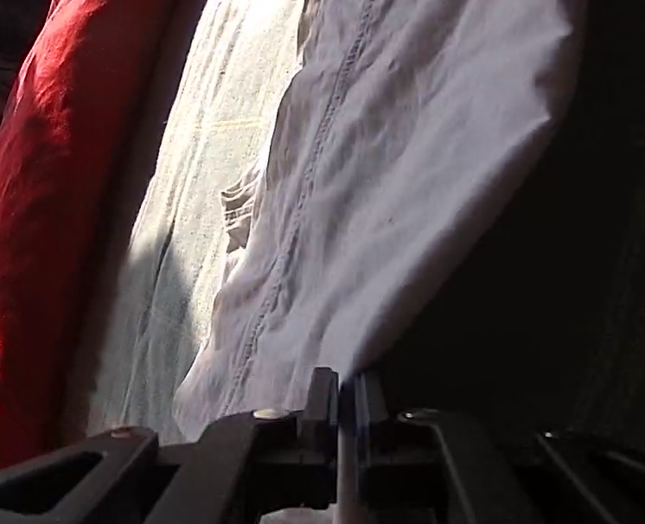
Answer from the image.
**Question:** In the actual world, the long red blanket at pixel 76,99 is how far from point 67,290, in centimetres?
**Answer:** ~22.0 centimetres

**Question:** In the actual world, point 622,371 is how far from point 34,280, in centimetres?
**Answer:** ~65.3 centimetres

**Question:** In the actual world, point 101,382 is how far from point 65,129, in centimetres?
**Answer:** ~29.3 centimetres

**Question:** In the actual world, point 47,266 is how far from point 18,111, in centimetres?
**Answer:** ~25.9 centimetres

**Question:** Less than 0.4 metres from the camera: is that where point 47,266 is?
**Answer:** no

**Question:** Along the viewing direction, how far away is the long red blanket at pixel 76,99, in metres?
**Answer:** ~0.688 metres

